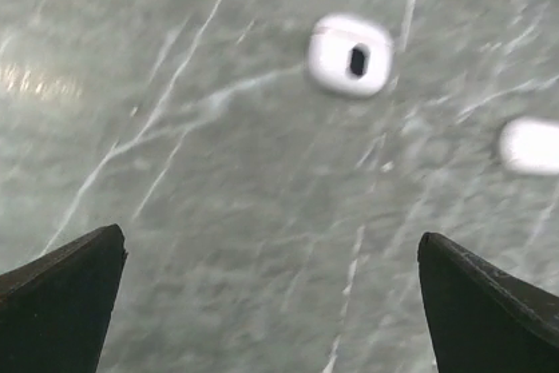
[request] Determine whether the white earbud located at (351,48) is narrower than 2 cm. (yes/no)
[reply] No
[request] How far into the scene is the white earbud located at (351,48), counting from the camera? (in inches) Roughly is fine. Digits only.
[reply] 12
